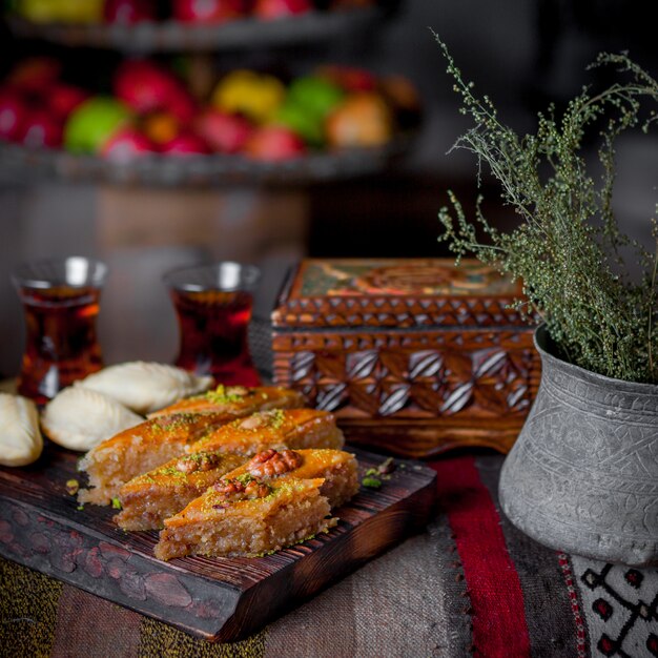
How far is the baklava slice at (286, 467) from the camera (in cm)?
85.7
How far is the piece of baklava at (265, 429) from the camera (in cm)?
89.5
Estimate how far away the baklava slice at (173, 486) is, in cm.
83.9
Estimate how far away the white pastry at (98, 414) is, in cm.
92.0
